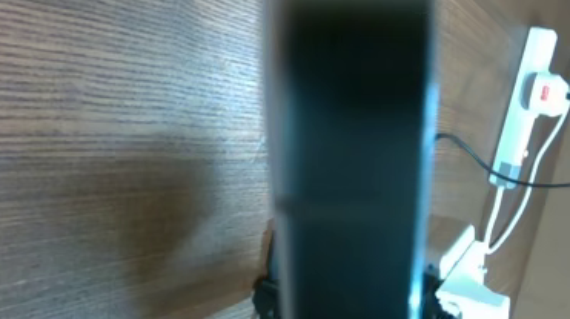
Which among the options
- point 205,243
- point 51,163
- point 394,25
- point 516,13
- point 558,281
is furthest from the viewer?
point 558,281

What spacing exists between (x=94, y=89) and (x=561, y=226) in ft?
3.063

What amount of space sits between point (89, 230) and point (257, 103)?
0.098 meters

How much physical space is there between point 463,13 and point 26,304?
379 mm

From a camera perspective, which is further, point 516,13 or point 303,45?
point 516,13

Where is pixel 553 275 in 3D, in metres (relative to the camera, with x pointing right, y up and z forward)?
(0.520, -0.227, 0.904)

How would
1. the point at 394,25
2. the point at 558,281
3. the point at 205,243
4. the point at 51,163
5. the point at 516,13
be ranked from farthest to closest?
1. the point at 558,281
2. the point at 516,13
3. the point at 205,243
4. the point at 51,163
5. the point at 394,25

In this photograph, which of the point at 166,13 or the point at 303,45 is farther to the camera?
the point at 166,13

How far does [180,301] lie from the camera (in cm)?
25.9

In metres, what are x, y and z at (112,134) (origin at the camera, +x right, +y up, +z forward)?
(-0.066, 0.010, 0.207)

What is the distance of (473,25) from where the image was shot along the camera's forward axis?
1.453ft

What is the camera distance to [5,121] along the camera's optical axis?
7.00 inches

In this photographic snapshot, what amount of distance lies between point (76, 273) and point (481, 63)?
41.3 cm

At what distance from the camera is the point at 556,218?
2.951 ft

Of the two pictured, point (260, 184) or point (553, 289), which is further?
point (553, 289)

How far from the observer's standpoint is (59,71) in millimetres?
185

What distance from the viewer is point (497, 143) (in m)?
0.582

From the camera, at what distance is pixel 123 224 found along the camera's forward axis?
0.222m

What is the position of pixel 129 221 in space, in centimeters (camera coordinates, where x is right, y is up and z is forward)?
(-6.4, -2.6, 22.4)

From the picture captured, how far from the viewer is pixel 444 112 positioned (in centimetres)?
44.2

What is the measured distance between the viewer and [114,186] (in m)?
0.214

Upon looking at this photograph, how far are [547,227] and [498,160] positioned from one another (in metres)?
0.418

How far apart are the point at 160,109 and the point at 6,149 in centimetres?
5.8
